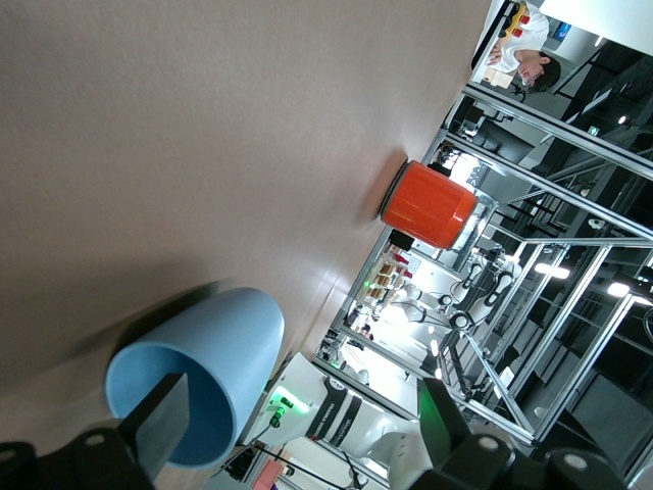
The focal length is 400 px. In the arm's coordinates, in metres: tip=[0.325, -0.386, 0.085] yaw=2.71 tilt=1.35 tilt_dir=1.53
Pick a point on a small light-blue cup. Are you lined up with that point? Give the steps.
Small light-blue cup: at (222, 341)
Where the gripper would land if lowered vertically: (121, 283)
Error right in the picture ~ 0.002 m
Error up in the picture ~ -0.044 m
Picture right, in the arm's axes = (cos(yaw), sin(yaw)) = (cos(2.71), sin(2.71)) = (-0.908, 0.418)
Picture up, in the arm's axes = (-sin(yaw), cos(yaw)) = (-0.418, -0.908)
Move = error right * picture right + error up * picture up = 0.002 * (-0.908, 0.418) + (-0.044) * (-0.418, -0.908) = (0.017, 0.041) m
Target = tip + move = (0.325, -0.386) + (0.017, 0.041) = (0.342, -0.345) m
Distance to move = sqrt(0.017**2 + 0.041**2) = 0.044 m
Lined up (within 0.02 m)? 0.044 >= 0.02, so no
